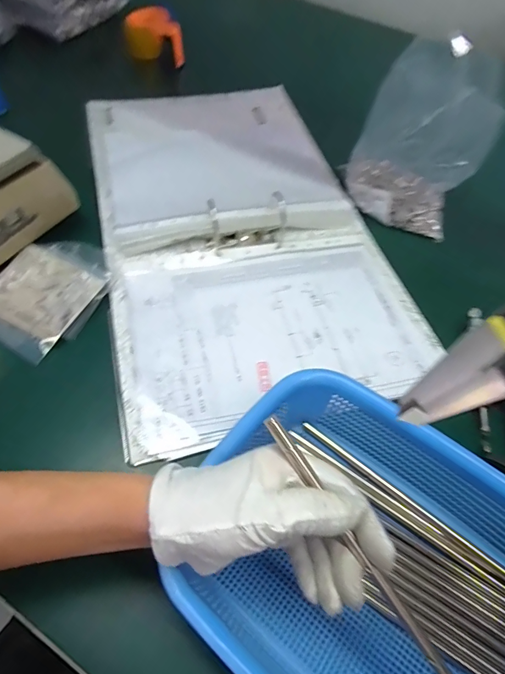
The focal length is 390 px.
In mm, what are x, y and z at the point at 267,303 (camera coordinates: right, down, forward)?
(17, -37, 454)

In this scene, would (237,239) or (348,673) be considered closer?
(348,673)

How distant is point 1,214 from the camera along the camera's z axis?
0.419m

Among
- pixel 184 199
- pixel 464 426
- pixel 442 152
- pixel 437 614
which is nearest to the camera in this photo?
pixel 464 426

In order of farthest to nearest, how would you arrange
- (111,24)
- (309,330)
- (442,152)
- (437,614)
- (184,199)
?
(111,24), (184,199), (442,152), (309,330), (437,614)

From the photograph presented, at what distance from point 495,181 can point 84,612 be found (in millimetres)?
1214

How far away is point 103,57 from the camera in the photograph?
88.2 centimetres

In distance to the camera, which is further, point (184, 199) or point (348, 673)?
point (184, 199)

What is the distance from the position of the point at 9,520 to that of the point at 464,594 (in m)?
0.344

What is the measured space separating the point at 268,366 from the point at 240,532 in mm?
228

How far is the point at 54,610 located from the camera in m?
0.299

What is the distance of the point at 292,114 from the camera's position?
0.691m

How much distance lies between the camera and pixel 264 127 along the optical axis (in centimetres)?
66.5

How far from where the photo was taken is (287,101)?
2.310 ft

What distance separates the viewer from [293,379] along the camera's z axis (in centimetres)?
32.3

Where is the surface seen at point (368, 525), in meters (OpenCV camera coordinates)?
(0.061, 0.099, 0.201)

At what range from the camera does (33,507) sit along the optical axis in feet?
0.716

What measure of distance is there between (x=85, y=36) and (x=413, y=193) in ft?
2.458

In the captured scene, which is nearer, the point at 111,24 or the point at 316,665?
the point at 316,665

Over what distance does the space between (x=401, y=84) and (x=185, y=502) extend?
19.68 inches

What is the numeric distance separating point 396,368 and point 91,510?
31.6cm

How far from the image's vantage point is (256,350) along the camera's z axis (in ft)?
1.357

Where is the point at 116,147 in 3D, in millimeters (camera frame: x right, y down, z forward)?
(-193, -268, 572)
